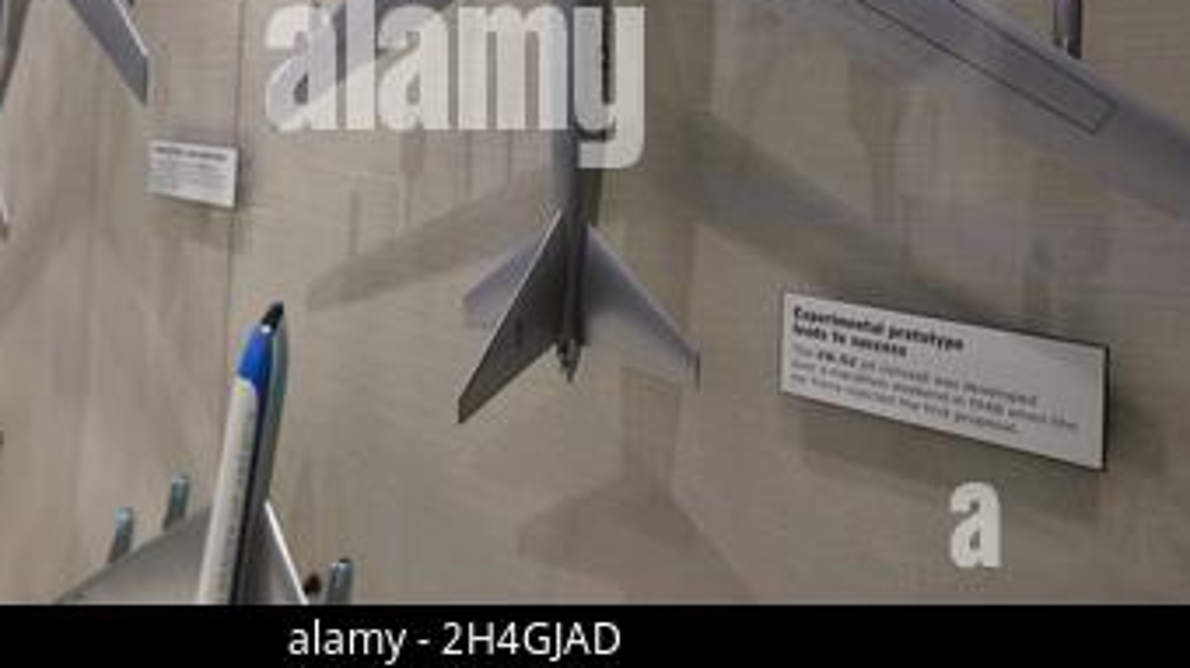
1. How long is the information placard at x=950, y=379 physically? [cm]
around 14.7 cm
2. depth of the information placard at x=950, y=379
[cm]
around 70.4 cm
